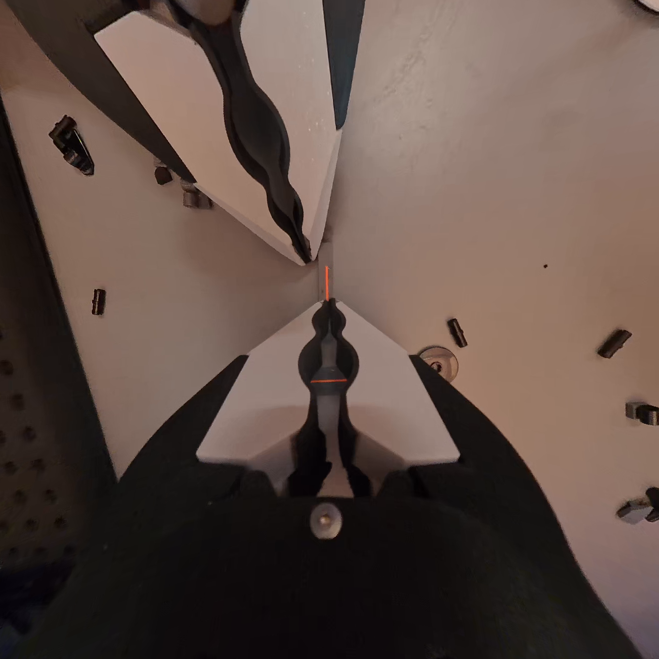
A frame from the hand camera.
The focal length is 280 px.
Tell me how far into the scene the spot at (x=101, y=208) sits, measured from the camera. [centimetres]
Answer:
16.8
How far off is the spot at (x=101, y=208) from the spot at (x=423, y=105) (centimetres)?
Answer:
19.2
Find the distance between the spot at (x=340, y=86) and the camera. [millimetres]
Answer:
92
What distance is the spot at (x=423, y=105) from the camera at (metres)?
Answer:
0.140
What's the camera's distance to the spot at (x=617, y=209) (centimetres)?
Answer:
13.7
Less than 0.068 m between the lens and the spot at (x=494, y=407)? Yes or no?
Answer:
No.
